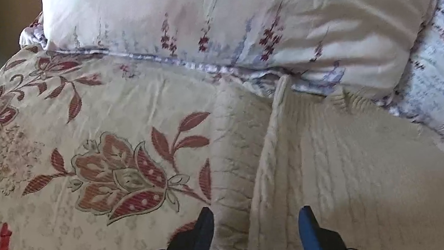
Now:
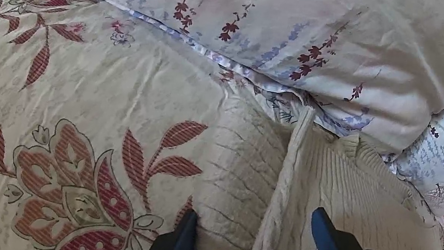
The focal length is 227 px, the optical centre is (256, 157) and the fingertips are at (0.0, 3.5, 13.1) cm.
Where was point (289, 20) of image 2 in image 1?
[239, 19]
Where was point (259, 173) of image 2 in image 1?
[251, 127]
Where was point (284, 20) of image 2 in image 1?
[235, 21]
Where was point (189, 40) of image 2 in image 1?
[180, 61]
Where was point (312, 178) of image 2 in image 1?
[301, 125]
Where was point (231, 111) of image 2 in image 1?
[221, 94]
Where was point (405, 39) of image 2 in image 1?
out of view
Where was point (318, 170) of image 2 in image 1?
[307, 119]
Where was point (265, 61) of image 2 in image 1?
[238, 55]
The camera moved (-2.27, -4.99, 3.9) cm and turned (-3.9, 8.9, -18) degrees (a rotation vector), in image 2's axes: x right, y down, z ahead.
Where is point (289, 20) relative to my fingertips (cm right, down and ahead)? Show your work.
Match in image 1: (239, 19)
Lens distortion: noticeable, but triangulation still works here
Corrected for the turn = (239, 19) rotated by (3.9, -8.9, 18) degrees = (251, -8)
Disparity in x = 251 - 289 = -38 px
Pixels from centre = 251 - 256 = -5 px
Depth = (focal length × move right - pixels from centre × move ahead) / disparity = (227 × (-2.27) - (-5) × 3.9) / (-38) = (-515.29 - (-19.5)) / (-38) = -495.79 / (-38) = 13.0 cm
Right of the camera ≈ 2.2 cm
Down from the camera ≈ -9.1 cm
Offset = (right, down, depth) - fingertips = (2.2, -9.1, 13.0) - (0.0, 3.5, 13.1) = (2.2, -12.6, -0.1) cm
Between the fingers? no
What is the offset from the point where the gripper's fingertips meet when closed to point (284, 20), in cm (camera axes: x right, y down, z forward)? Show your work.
Match in image 1: (235, 21)
Lens distortion: noticeable, but triangulation still works here
Corrected for the turn = (235, 21) rotated by (3.9, -8.9, 18) degrees = (246, -8)
Disparity in x = 246 - 284 = -38 px
Pixels from centre = 246 - 256 = -10 px
Depth = (focal length × move right - pixels from centre × move ahead) / disparity = (227 × (-2.27) - (-10) × 3.9) / (-38) = (-515.29 - (-39)) / (-38) = -476.29 / (-38) = 12.5 cm
Right of the camera ≈ 1.7 cm
Down from the camera ≈ -8.7 cm
Offset = (right, down, depth) - fingertips = (1.7, -8.7, 12.5) - (0.0, 3.5, 13.1) = (1.7, -12.2, -0.6) cm
Between the fingers? no
